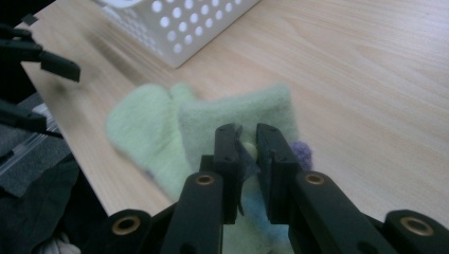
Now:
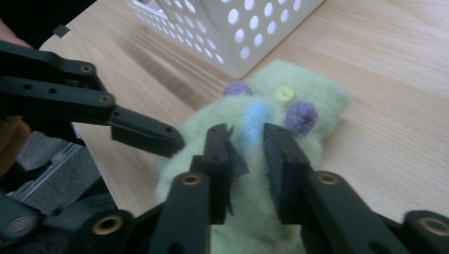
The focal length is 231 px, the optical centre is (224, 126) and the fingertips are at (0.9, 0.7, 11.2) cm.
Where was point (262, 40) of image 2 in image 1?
[191, 40]
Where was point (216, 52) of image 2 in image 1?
[157, 47]
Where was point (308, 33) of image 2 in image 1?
[229, 36]
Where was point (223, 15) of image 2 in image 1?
[156, 20]
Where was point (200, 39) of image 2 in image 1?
[145, 36]
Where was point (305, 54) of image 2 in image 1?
[224, 52]
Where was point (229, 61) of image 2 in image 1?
[166, 54]
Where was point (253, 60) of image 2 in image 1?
[186, 54]
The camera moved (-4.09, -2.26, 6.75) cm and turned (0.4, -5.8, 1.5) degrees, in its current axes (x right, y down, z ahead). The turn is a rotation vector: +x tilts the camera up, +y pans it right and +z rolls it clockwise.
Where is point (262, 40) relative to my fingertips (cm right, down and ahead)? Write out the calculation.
In image 1: (191, 40)
Lens distortion: small
Without the rotation = (191, 40) rotated by (-0.4, 5.8, -1.5) degrees = (212, 43)
Parallax in x = 212 - 262 = -50 px
Pixels from centre = 212 - 224 = -12 px
Depth = (focal length × move right - pixels from centre × move ahead) / parallax = (231 × (-4.09) - (-12) × 6.75) / (-50) = (-944.79 - (-81)) / (-50) = -863.79 / (-50) = 17.3 cm
Right of the camera = (x - centre x) × depth / focal length = (262 - 224) × 17.3 / 231 = 2.8 cm
Down from the camera = (y - centre y) × depth / focal length = (40 - 126) × 17.3 / 231 = -6.4 cm
Offset = (right, down, depth) - fingertips = (2.8, -6.4, 17.3) - (0.9, 0.7, 11.2) = (1.9, -7.1, 6.1) cm
Would closing now pinch that exact spot? no
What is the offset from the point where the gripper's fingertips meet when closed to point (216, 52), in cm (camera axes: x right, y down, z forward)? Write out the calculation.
In image 1: (157, 47)
Lens distortion: small
Without the rotation = (157, 47) rotated by (-0.4, 5.8, -1.5) degrees = (180, 52)
Parallax in x = 180 - 216 = -36 px
Pixels from centre = 180 - 224 = -44 px
Depth = (focal length × move right - pixels from centre × move ahead) / parallax = (231 × (-4.09) - (-44) × 6.75) / (-36) = (-944.79 - (-297)) / (-36) = -647.79 / (-36) = 18.0 cm
Right of the camera = (x - centre x) × depth / focal length = (216 - 224) × 18.0 / 231 = -0.6 cm
Down from the camera = (y - centre y) × depth / focal length = (52 - 126) × 18.0 / 231 = -5.8 cm
Offset = (right, down, depth) - fingertips = (-0.6, -5.8, 18.0) - (0.9, 0.7, 11.2) = (-1.5, -6.5, 6.8) cm
Would closing now pinch that exact spot? no
